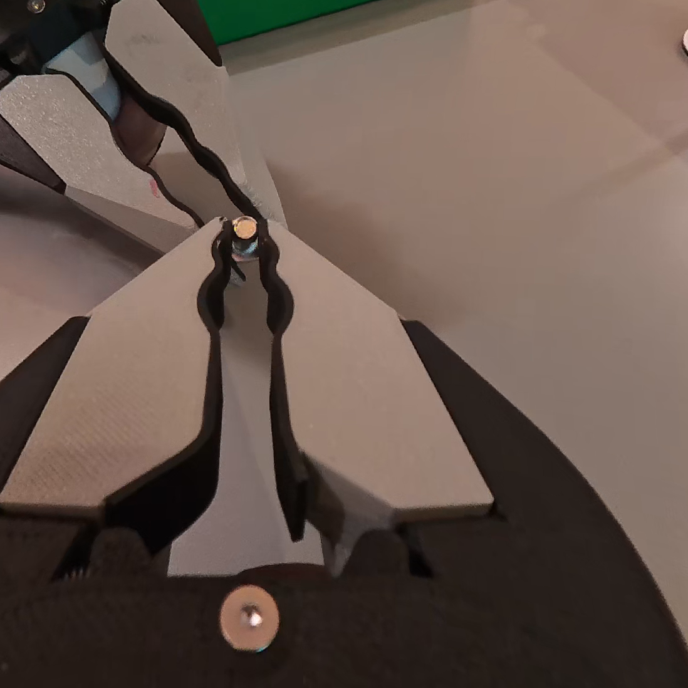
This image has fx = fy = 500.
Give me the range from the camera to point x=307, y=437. 7.6cm
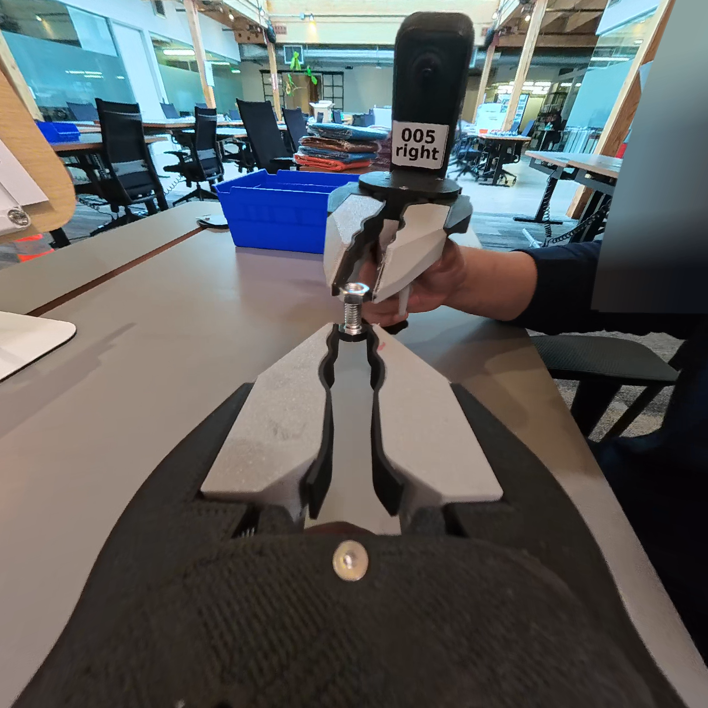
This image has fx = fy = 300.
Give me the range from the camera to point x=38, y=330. 32.6cm
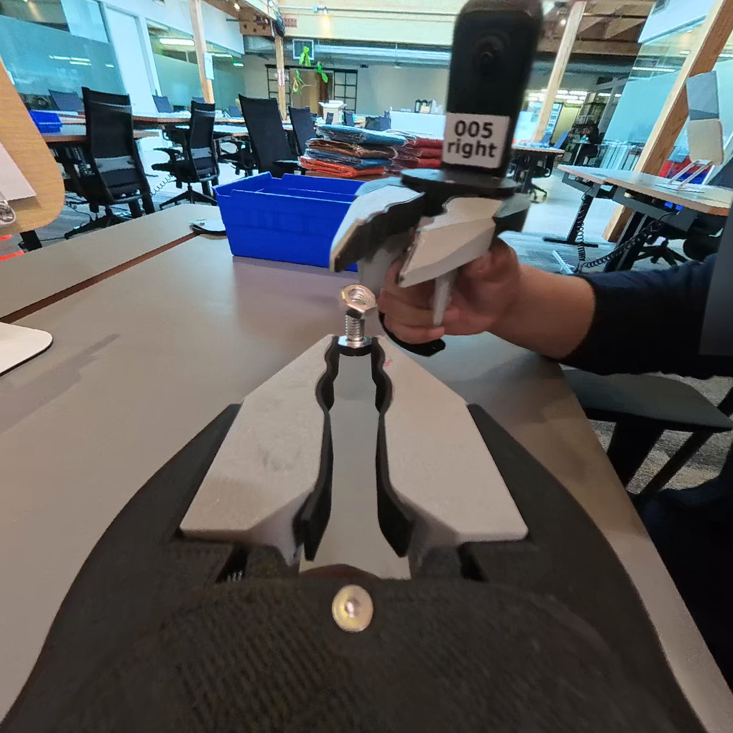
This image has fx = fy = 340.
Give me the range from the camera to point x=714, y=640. 21.5cm
